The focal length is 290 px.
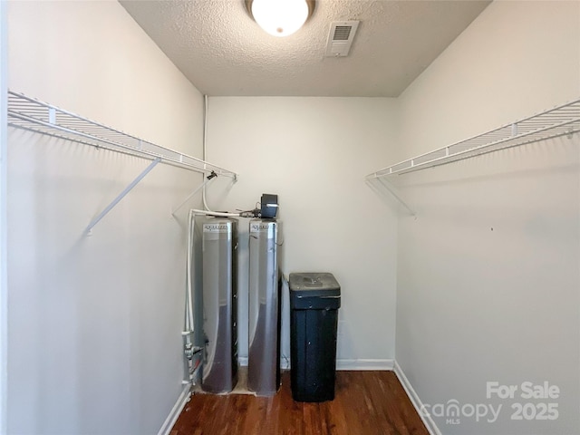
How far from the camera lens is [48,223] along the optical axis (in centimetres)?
95

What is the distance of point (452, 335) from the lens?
1.61 meters

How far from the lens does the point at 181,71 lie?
2.02 meters

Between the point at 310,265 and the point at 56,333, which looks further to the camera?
the point at 310,265

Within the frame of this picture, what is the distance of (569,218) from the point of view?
3.07ft

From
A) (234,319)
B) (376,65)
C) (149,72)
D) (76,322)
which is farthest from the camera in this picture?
(234,319)

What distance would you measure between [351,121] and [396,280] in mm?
1464

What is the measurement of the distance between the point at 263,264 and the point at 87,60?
1549mm

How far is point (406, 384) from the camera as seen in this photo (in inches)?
89.1

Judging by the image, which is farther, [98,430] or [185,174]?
[185,174]

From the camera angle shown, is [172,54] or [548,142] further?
[172,54]

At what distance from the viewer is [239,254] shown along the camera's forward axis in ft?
8.22

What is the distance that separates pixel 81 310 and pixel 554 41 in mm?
1973

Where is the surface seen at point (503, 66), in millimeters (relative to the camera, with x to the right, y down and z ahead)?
(920, -651, 1232)

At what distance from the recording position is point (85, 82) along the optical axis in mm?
1108

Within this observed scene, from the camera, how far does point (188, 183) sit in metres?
2.18

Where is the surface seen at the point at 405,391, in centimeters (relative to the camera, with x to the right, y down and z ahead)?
(91, 137, 226)

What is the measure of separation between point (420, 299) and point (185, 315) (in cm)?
172

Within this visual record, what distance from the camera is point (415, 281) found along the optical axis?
2143mm

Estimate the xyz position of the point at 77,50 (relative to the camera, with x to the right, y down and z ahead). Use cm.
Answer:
(-79, -62, 106)

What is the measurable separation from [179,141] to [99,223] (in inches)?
39.9

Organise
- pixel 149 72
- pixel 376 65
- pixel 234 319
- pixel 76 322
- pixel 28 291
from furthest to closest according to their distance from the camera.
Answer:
pixel 234 319
pixel 376 65
pixel 149 72
pixel 76 322
pixel 28 291

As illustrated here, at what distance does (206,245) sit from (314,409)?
4.70ft
